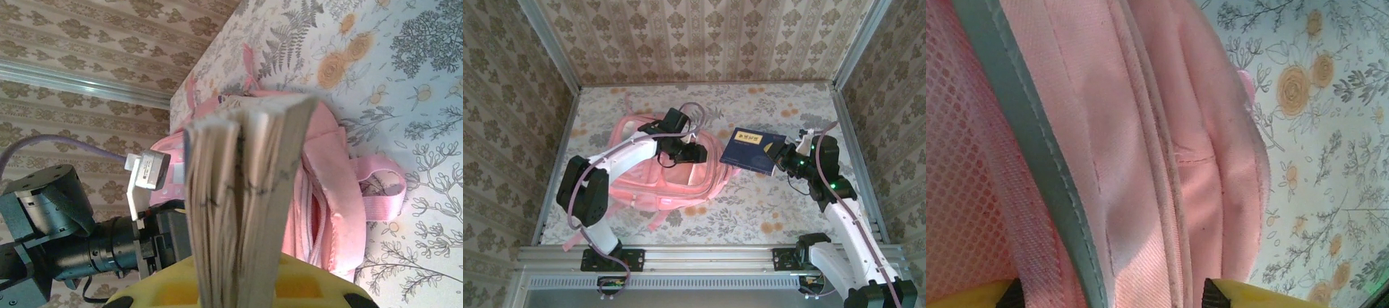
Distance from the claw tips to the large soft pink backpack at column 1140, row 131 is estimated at 5.1 cm.
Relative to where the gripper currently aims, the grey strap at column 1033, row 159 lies 1.9 cm left and 3.9 cm up.
